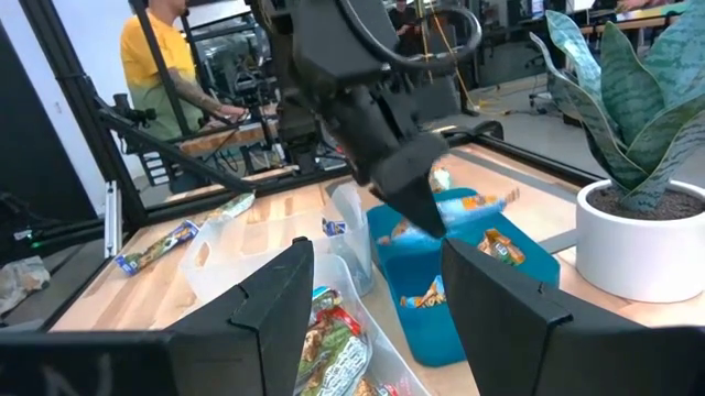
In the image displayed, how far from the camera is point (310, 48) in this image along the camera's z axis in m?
0.21

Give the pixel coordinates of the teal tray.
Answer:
[532, 273]

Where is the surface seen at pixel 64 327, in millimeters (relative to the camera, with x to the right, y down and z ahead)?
(-357, 161, 443)

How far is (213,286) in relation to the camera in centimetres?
36.8

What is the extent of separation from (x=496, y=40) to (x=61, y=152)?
16.736ft

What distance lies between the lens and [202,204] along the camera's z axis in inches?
29.24

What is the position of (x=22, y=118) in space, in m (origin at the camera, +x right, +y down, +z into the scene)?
(-2.634, -0.642, 2.848)

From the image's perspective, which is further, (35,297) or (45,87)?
(45,87)

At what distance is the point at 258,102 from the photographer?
169.6cm

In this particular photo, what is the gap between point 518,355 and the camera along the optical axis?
0.07 metres

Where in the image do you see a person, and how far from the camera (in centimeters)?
[147,64], 177.4 centimeters

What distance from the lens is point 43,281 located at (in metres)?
2.72

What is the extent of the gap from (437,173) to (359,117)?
0.35 m

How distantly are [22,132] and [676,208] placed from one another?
3874 mm

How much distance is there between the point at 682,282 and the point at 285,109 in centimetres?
60.6

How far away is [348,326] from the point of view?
0.29m

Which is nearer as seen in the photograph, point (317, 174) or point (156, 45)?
point (317, 174)

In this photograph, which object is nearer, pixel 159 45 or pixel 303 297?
pixel 303 297

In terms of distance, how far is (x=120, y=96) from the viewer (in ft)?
5.71
